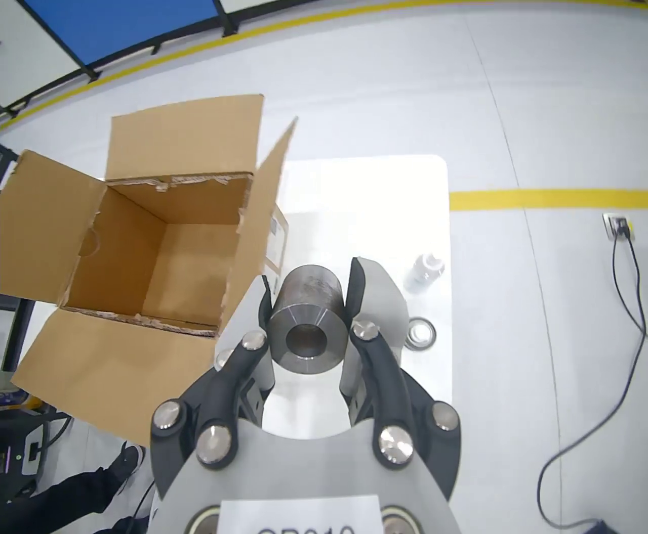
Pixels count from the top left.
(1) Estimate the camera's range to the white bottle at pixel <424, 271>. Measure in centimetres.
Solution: approx. 31.8 centimetres
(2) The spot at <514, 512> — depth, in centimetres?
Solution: approx. 68.2 centimetres
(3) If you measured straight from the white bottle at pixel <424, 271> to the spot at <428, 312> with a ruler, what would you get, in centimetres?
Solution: approx. 10.4 centimetres
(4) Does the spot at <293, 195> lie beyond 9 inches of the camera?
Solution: yes
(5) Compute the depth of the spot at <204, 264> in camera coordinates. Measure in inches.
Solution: approx. 19.7 inches
